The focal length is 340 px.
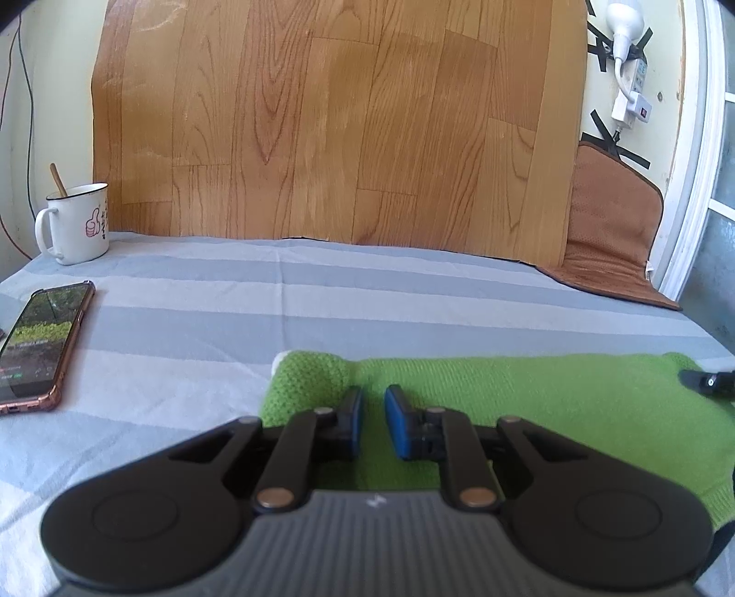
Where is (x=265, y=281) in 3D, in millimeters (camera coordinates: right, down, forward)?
(-103, -33, 314)

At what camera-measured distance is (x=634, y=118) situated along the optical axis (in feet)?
1.32

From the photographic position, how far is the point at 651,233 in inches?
22.51

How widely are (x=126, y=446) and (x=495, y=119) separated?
0.55m

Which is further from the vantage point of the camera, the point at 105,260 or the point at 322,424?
the point at 105,260

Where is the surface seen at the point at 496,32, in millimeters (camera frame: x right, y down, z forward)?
(177, -411, 348)

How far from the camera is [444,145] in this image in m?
0.43

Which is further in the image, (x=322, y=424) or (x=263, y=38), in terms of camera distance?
(x=263, y=38)

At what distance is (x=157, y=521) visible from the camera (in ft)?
0.15

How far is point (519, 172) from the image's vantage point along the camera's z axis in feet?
1.52

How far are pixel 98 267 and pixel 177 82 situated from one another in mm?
259

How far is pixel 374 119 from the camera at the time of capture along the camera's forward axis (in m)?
0.40

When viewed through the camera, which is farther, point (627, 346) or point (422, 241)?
point (422, 241)

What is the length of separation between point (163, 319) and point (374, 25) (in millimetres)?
425

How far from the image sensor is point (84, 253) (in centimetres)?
29.3

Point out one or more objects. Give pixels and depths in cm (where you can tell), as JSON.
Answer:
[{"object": "white mug", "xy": [76, 225]}, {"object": "green knitted garment", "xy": [528, 395]}, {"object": "phone", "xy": [42, 340]}, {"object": "brown mat", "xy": [611, 230], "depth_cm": 53.5}, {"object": "grey-striped cloth", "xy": [285, 294], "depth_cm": 29.7}, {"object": "wood-pattern sheet", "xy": [340, 120], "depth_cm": 39.6}]

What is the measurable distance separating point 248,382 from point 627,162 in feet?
2.36

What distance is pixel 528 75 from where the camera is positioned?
1.265 feet
